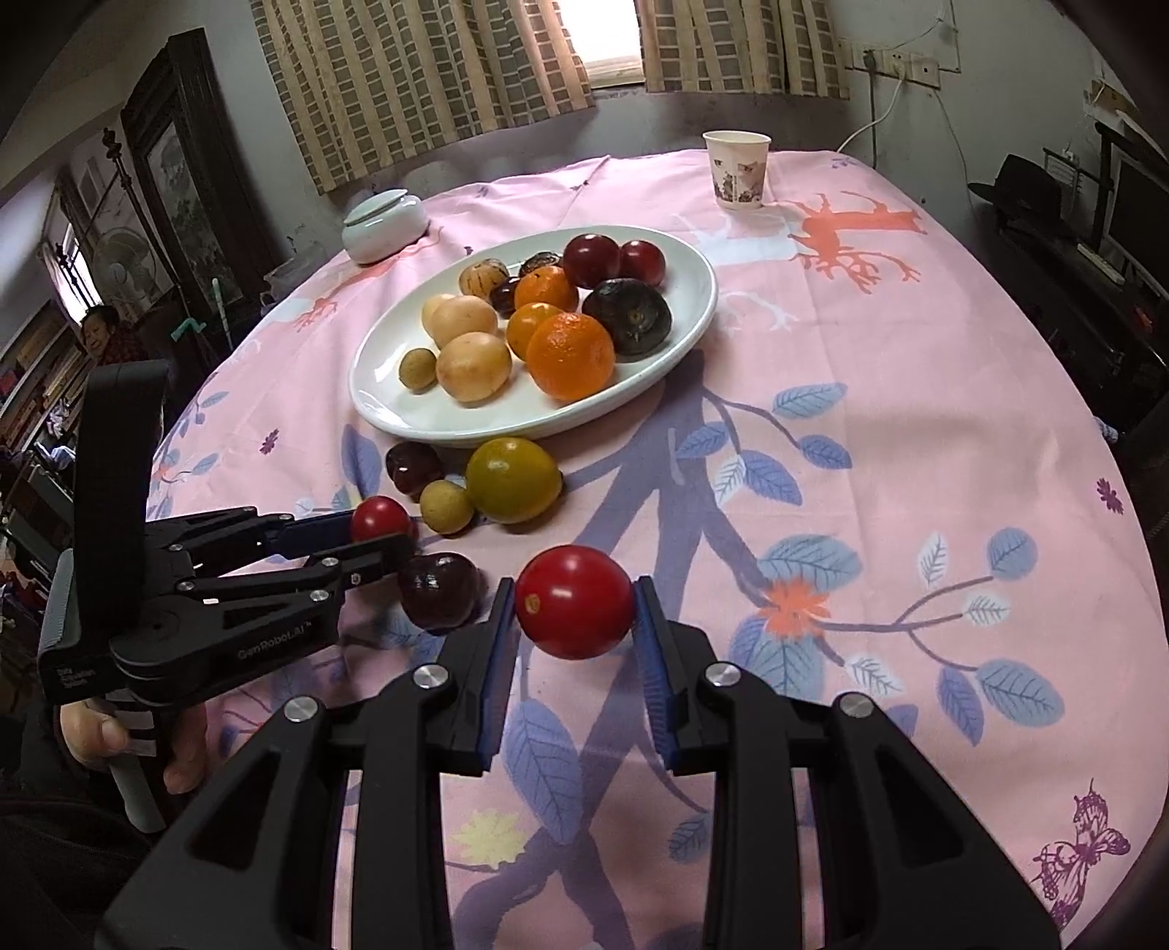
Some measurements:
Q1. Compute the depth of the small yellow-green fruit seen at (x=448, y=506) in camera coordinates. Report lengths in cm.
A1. 20.3cm

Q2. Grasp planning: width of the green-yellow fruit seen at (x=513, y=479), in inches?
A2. 1.6in

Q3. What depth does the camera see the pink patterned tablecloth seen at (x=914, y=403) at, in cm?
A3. 18.3cm

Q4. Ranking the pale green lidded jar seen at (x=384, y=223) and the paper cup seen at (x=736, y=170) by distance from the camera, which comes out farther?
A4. the pale green lidded jar

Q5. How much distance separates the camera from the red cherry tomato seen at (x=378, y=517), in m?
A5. 0.196m

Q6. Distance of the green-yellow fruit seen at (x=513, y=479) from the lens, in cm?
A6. 19.0cm

